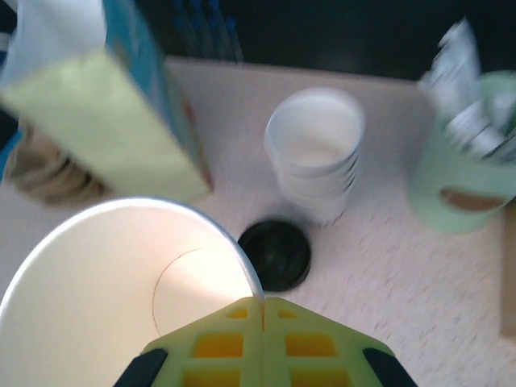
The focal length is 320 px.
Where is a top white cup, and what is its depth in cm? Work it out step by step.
Location: (314, 132)
Edge pixels: (266, 131), (363, 131)
Size in the image = 363 - 266 = 97 px
True size ≈ 8.7 cm
Depth = focal length × true size / size in the image = 320 × 8.7 / 97 = 28.7 cm
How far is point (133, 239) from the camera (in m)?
0.12
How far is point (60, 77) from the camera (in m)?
0.27
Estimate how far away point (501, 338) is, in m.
0.34
